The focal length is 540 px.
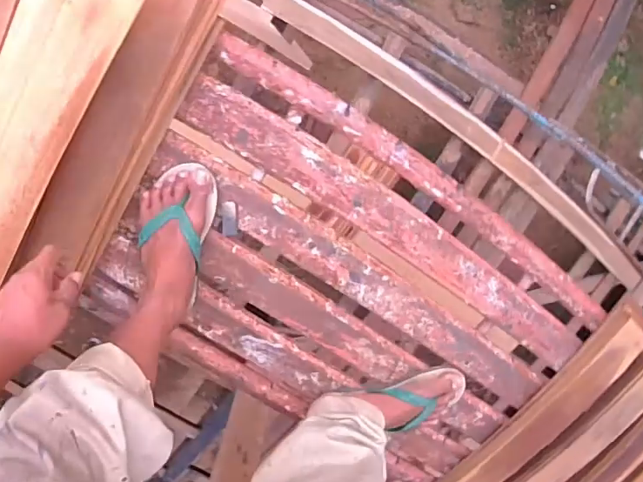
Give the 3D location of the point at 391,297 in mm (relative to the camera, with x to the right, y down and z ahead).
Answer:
(105, 81, 783)

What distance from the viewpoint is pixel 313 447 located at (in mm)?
685

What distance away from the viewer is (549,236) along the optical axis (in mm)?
2383

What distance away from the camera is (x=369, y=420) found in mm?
747

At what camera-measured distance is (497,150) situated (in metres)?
1.935

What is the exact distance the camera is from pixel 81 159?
61.8cm

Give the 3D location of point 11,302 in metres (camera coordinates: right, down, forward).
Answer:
(-0.309, 0.065, 0.474)

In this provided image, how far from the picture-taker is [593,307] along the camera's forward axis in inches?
29.33

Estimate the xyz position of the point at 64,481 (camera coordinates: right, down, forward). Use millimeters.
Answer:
(-200, 205, 376)

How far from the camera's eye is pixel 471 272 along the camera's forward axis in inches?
29.99

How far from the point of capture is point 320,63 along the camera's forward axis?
222.3cm

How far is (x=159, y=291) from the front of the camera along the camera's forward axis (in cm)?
69.4
